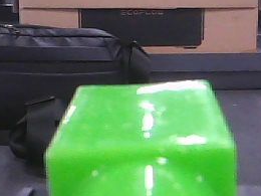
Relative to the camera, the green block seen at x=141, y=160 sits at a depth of 8.7cm.
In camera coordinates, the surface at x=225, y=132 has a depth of 9.5cm.
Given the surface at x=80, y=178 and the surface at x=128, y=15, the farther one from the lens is the surface at x=128, y=15.
